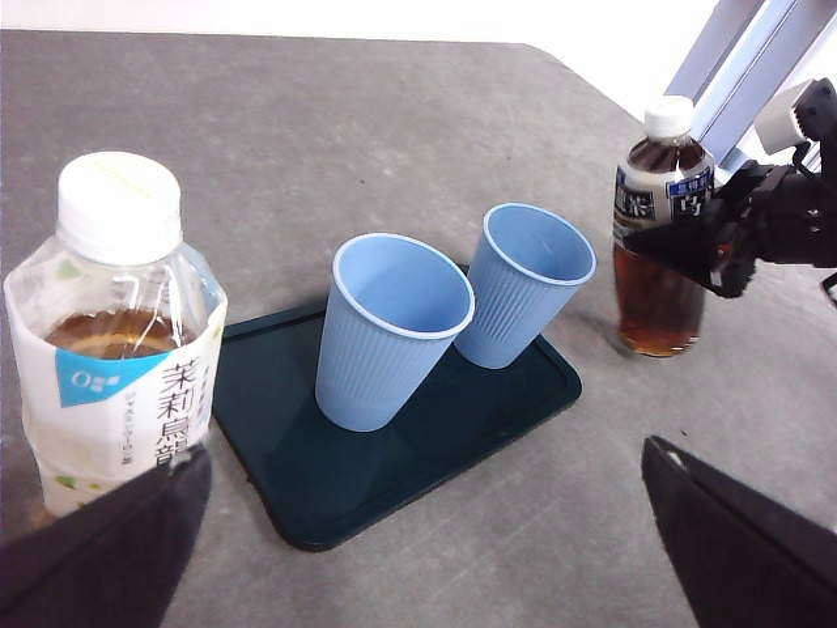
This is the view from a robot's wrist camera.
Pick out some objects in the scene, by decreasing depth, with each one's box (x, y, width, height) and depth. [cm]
- light blue cup: [455, 203, 141, 166], 45.4 cm
- clear tea bottle: [613, 97, 101, 260], 41.6 cm
- light blue cup: [315, 233, 160, 199], 38.2 cm
- dark green tray: [213, 304, 369, 247], 35.0 cm
- clear tea bottle: [4, 152, 222, 363], 17.1 cm

